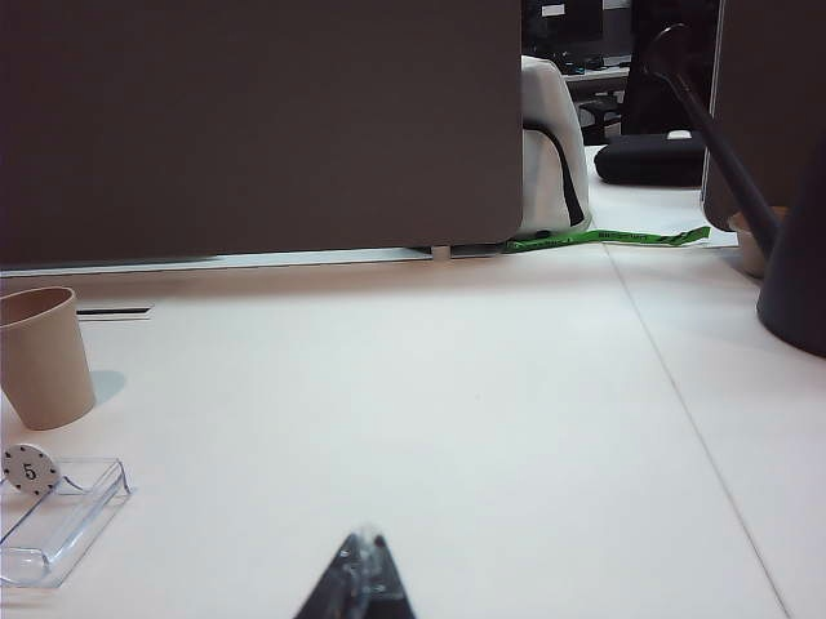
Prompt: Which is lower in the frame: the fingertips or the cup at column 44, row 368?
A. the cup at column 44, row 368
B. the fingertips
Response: B

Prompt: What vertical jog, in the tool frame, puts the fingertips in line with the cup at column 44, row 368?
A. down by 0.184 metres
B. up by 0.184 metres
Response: A

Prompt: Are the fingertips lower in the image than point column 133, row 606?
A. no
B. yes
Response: A

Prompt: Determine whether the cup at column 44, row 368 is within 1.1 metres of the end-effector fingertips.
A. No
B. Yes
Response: B

